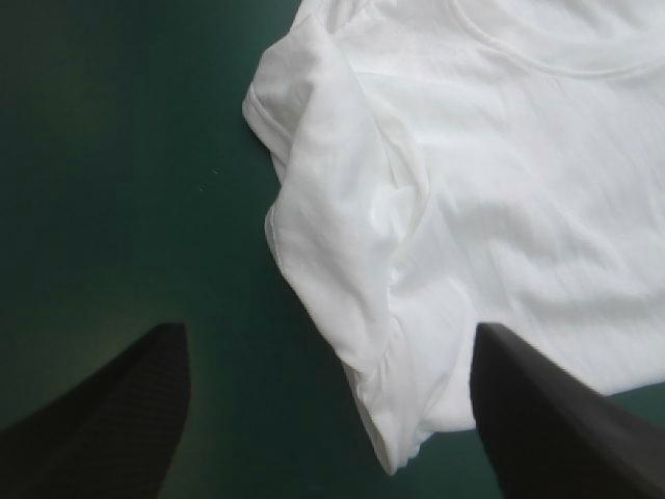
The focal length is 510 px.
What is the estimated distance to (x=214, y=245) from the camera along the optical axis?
12.19 inches

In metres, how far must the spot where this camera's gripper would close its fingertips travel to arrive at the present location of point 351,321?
0.136

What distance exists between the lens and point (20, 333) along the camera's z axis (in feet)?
1.008

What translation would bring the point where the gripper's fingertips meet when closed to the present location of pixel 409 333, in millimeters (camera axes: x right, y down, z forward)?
(40, 25, 145)

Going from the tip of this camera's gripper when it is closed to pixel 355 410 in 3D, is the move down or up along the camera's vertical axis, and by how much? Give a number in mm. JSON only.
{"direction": "down", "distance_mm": 75}

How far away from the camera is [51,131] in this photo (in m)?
0.323

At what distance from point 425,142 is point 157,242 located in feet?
0.567

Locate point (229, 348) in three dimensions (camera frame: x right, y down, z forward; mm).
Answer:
(-58, 73, 301)

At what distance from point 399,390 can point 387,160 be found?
0.426ft

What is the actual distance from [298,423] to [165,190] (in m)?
0.159

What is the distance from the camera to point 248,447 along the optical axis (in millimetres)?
294

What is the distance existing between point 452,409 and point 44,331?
242 millimetres

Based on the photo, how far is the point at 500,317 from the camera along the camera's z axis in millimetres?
296

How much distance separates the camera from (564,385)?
3.48 inches

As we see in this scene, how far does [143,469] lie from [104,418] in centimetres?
2.2

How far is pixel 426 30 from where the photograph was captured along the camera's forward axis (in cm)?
31.9

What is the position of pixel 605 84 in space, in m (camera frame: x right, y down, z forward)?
(0.166, -0.084, 0.311)

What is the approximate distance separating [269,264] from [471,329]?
12.3cm

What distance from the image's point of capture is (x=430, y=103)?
31.3 cm

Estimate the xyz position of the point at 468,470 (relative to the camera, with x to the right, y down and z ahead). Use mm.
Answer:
(77, 136, 287)

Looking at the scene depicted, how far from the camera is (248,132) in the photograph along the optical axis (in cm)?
31.8

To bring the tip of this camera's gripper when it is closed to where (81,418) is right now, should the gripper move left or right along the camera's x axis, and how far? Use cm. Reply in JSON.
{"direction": "left", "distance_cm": 3.8}
